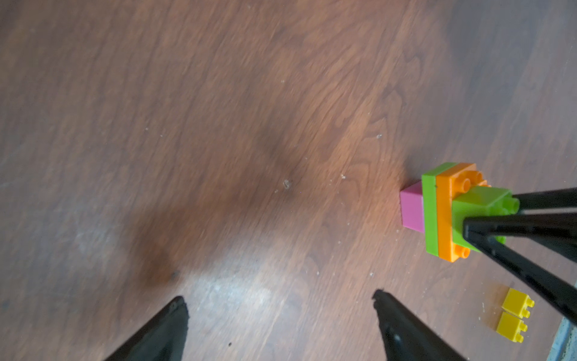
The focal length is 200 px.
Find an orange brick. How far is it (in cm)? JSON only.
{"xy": [455, 181], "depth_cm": 14.0}
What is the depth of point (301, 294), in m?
0.14
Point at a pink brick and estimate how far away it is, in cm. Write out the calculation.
Pixel: (411, 194)
Edge pixels: (410, 186), (413, 229)
Apparent span = sqrt((413 - 410)^2 + (229 - 186)^2) = 43 px
True span: about 3.5 cm
Depth = focal length * true span / apparent span = 200 * 3.5 / 43 = 16.3 cm
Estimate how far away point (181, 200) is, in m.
0.10
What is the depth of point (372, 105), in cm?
14.9
